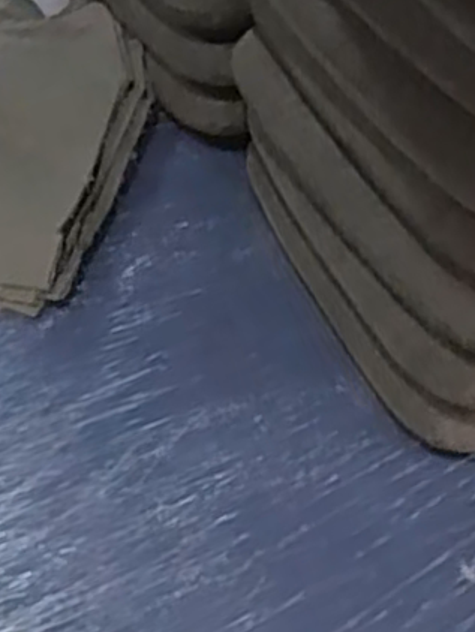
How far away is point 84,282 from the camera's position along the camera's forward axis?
92.9 cm

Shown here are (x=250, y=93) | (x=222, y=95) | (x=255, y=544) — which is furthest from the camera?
(x=222, y=95)

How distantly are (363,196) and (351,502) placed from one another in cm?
26.0

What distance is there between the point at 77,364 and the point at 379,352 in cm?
28.1

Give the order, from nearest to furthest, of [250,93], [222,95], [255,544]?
[255,544] → [250,93] → [222,95]

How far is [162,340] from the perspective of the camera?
0.899 m

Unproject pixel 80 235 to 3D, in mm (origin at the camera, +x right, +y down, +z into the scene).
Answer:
(-163, -83, 941)

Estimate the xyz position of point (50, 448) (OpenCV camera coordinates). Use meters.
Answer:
(-0.168, 0.119, 0.816)

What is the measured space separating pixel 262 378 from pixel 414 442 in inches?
5.83

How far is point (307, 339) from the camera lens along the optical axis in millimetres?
904

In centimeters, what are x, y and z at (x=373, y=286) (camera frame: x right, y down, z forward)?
(11.6, -2.5, 81.2)

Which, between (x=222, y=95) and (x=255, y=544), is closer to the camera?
(x=255, y=544)

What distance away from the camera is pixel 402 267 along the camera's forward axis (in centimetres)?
75.8

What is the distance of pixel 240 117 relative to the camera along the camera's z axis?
102.8 centimetres

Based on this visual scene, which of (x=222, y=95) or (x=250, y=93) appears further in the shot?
(x=222, y=95)

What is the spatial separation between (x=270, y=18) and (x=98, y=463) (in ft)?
1.418

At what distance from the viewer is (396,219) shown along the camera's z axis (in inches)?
29.47

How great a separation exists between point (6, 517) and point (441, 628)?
362 millimetres

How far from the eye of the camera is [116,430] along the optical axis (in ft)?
2.724

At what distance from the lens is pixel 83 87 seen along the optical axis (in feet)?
3.456

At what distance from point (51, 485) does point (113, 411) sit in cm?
9.3

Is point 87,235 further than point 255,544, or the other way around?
point 87,235

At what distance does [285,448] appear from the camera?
0.829 meters
